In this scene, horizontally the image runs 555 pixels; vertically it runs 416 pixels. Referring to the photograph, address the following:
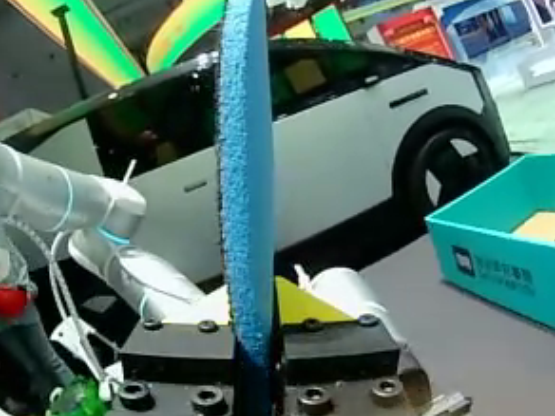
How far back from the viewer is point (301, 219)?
2.690 meters

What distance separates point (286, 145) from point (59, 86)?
4.543 metres

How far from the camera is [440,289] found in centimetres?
73.3

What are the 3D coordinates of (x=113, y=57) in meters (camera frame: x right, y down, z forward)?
(-2.660, -2.356, 5.777)

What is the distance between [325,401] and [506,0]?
834.5 cm

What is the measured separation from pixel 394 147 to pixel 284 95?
0.862 meters

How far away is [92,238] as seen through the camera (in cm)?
65.5

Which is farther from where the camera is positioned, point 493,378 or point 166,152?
point 166,152

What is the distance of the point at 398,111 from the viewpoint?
2.709 m

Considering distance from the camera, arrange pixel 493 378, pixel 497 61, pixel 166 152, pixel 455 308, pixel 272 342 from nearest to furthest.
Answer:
1. pixel 272 342
2. pixel 493 378
3. pixel 455 308
4. pixel 166 152
5. pixel 497 61

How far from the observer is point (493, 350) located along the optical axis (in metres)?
0.488

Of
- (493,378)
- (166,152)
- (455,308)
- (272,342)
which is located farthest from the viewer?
(166,152)

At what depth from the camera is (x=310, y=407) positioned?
0.072 metres

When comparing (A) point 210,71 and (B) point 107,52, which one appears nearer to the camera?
(A) point 210,71

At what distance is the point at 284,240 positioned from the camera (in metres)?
2.693

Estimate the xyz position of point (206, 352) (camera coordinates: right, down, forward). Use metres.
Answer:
(-0.015, 0.032, 0.084)

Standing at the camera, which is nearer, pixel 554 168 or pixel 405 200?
pixel 554 168

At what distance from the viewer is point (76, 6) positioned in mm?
5164

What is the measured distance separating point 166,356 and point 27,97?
659.0 cm

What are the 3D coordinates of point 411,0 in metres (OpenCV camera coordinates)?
(2.615, -3.803, 6.595)

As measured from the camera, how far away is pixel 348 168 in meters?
2.692

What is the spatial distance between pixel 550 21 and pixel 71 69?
27.084ft

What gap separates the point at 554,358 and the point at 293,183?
2.297 metres
